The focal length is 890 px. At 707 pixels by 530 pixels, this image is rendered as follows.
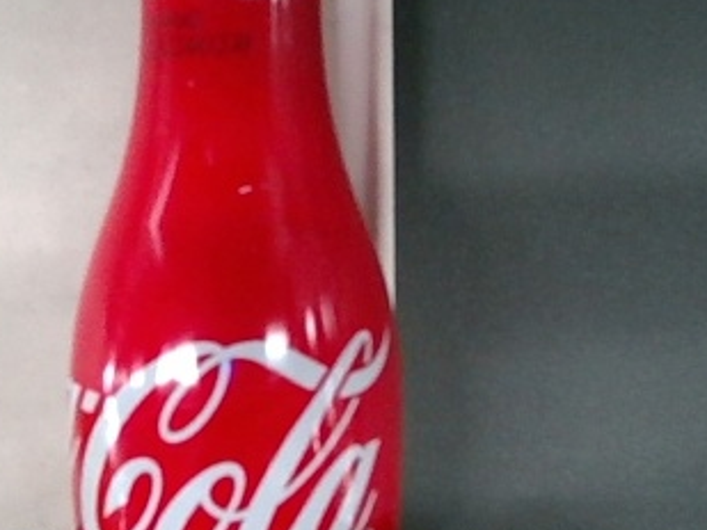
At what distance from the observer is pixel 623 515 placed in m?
0.179

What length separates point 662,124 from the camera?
0.173m

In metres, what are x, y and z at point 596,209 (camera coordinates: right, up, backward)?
(0.047, 0.011, -0.173)

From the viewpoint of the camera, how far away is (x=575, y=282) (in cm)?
17.4

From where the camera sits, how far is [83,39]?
16.4 cm

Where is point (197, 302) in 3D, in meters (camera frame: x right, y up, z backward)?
(-0.021, -0.005, -0.118)

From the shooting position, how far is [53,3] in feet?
0.537

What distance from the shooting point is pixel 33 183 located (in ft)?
0.545

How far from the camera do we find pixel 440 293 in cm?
17.3

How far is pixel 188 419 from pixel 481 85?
0.090 meters

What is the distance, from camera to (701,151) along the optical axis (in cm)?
17.4

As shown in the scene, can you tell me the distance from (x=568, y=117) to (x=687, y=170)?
0.083 ft

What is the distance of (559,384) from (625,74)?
6.2 cm

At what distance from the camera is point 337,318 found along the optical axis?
12.2 cm

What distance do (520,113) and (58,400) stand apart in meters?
0.106

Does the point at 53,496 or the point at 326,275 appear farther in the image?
the point at 53,496

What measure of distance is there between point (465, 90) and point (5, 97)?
0.288ft

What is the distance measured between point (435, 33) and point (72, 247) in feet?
0.266

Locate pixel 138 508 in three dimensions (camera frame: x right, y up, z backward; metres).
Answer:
(-0.030, -0.033, -0.119)

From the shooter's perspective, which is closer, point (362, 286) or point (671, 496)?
point (362, 286)

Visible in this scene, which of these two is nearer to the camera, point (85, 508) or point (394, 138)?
point (85, 508)
